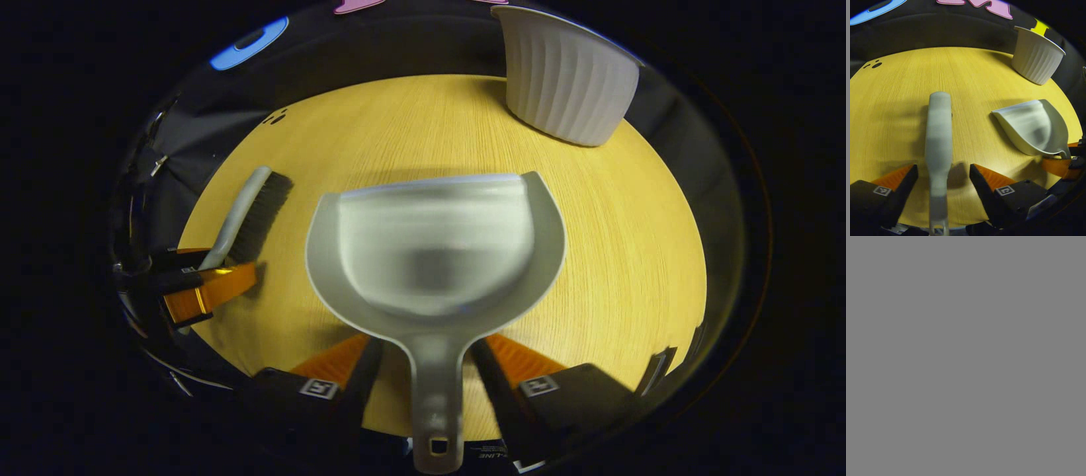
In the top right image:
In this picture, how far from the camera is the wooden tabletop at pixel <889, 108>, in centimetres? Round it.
19 centimetres
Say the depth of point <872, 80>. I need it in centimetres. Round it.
23 centimetres
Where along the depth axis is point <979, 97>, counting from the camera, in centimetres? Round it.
25 centimetres
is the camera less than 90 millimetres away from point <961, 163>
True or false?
false
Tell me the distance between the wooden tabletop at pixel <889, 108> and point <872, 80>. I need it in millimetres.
195 millimetres
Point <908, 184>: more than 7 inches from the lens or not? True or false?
false
